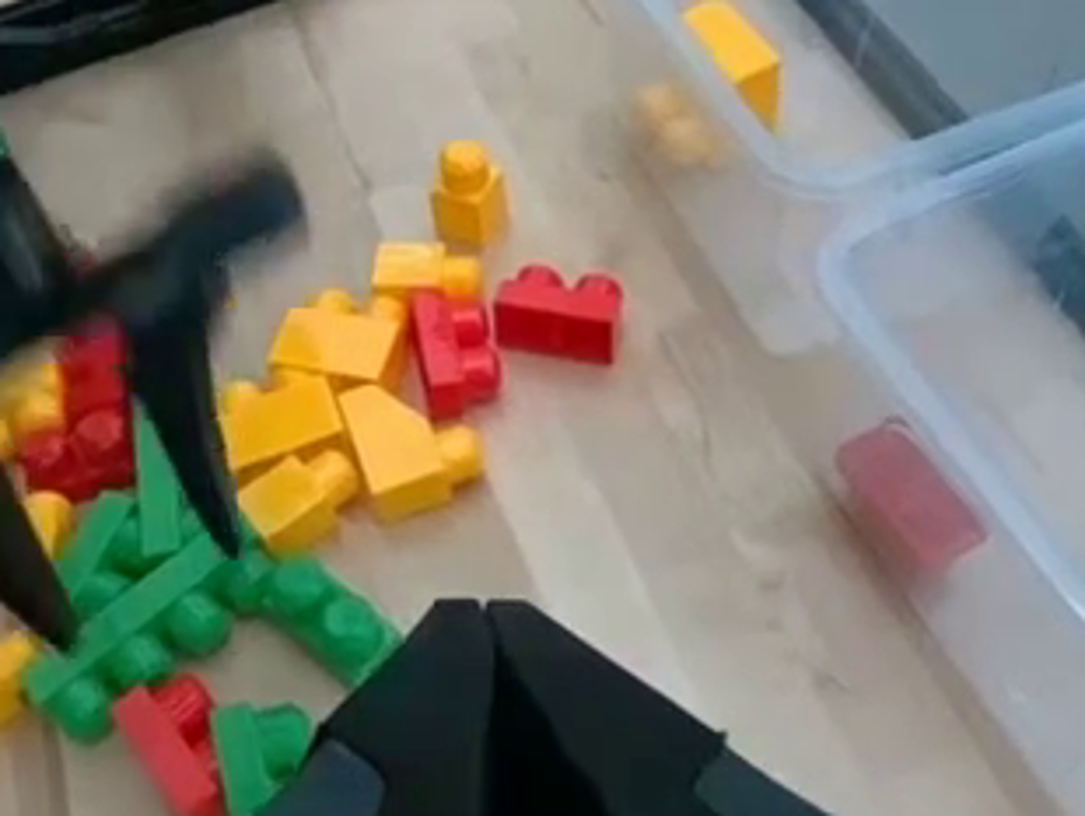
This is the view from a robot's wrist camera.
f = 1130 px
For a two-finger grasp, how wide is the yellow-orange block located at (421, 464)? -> 52 mm.
